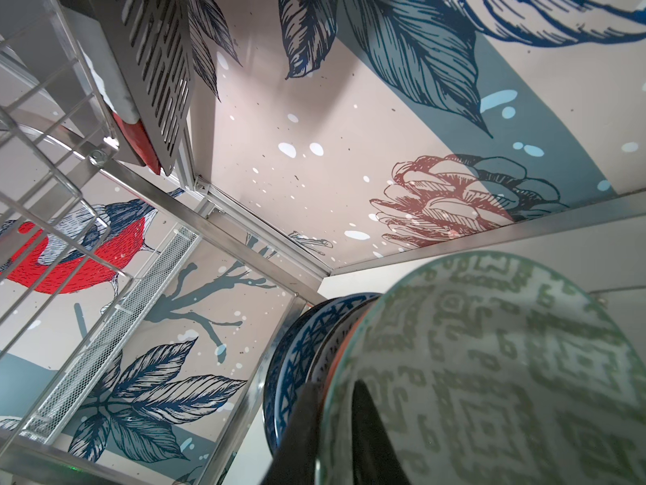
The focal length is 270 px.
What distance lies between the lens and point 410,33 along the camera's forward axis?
21.5 cm

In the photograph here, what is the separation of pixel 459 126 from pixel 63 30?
11.11 inches

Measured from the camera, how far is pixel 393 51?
23.3 cm

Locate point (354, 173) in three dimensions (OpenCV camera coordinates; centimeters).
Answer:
(4.7, -9.3, 39.3)

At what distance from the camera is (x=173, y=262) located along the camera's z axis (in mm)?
649

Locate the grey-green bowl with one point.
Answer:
[515, 378]

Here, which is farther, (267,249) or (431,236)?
(267,249)

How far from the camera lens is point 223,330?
0.70 m

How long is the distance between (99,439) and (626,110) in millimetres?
918

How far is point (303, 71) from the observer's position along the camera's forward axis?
300 millimetres

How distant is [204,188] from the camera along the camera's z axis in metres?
0.70

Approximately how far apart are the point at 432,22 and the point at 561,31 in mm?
84

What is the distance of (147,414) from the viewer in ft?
2.04

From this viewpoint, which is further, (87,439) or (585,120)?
(87,439)

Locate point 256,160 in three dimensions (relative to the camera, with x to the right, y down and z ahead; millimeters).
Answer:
(-121, -142, 510)

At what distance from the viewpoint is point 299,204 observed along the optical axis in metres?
0.56

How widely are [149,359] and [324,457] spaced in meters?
0.71

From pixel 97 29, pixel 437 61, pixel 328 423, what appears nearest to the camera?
pixel 328 423
